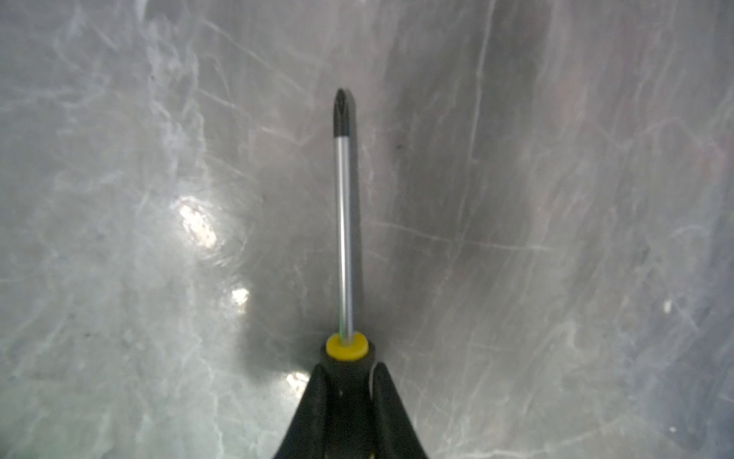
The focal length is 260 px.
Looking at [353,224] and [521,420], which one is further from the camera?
[521,420]

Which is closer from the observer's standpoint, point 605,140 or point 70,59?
point 70,59

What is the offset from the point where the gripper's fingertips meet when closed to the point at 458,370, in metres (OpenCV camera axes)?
(0.043, 0.003, 0.012)

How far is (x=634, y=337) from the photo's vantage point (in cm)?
11.6

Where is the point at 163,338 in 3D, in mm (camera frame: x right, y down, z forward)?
(-65, 34, 87)

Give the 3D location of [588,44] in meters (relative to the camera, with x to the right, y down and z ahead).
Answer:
(0.081, -0.060, 0.088)

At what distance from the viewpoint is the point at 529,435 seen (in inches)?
4.64

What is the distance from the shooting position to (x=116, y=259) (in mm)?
81

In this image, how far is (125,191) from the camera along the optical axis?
0.08 metres

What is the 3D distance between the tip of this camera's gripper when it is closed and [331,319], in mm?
22

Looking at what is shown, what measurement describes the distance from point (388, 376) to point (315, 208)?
0.188 feet

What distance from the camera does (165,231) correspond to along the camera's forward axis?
8.1 centimetres

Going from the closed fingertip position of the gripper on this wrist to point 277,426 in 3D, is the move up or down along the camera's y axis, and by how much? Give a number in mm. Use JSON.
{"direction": "down", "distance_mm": 20}

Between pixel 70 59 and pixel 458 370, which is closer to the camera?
pixel 70 59

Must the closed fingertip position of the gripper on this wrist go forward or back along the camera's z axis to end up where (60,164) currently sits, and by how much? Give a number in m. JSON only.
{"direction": "back", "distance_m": 0.020}

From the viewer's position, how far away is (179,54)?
7.3 cm

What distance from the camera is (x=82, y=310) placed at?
82 mm

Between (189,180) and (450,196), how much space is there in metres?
0.09

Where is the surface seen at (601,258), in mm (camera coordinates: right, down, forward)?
(102, 11, 105)

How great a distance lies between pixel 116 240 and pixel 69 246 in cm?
1.3

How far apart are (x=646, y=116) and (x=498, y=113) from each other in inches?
2.38

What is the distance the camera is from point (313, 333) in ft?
0.31

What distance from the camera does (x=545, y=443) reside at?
0.12 meters

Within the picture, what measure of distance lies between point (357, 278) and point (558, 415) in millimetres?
115
